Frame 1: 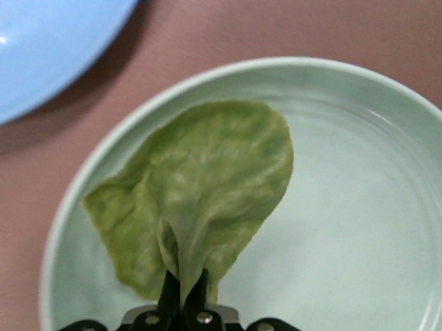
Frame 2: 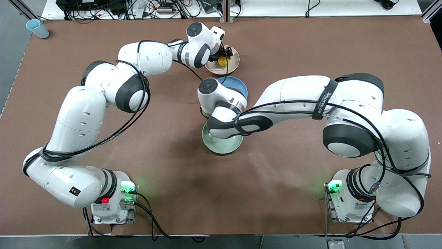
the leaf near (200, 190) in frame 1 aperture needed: 0.061 m
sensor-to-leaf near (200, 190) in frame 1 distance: 0.151 m
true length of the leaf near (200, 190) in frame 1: 0.091 m
